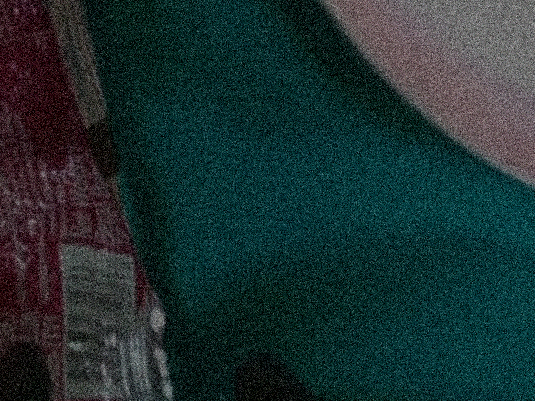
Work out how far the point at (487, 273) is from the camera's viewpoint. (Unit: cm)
14.8
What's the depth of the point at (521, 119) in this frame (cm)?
12.4
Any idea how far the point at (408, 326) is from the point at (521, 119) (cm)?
5.0
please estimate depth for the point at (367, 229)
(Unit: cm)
14.3
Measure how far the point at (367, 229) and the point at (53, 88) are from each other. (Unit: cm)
6.9
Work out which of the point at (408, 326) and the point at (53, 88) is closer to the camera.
point at (53, 88)
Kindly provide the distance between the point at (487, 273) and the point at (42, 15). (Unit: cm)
10.1
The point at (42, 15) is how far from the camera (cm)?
10.2
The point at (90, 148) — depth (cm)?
11.6
